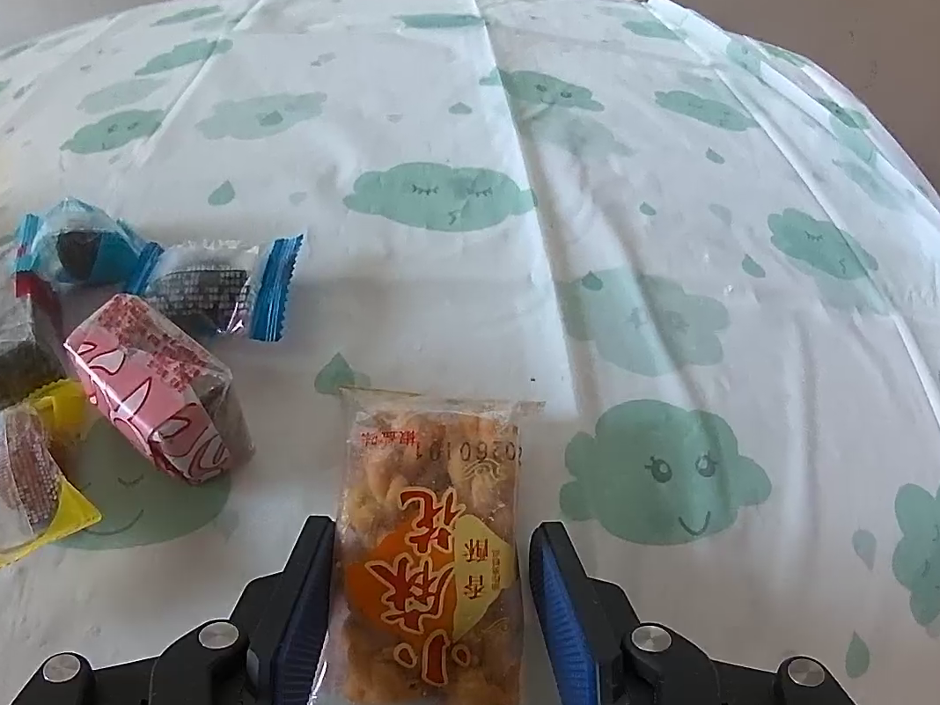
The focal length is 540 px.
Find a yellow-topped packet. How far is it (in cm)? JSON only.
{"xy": [26, 502], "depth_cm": 10.7}
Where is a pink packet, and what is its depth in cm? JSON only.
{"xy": [149, 378], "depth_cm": 11.4}
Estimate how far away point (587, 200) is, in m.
0.203
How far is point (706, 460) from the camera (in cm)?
14.3
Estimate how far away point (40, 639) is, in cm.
10.6
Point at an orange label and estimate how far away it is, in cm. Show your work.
Pixel: (432, 576)
Edge pixels: (379, 542), (483, 615)
Size in pixels = sqrt((483 - 379)^2 + (615 - 542)^2) = 127 px
Actual size ≈ 2.6 cm
Depth = focal length * actual size / size in pixels = 540 * 2.6 / 127 = 11.1 cm
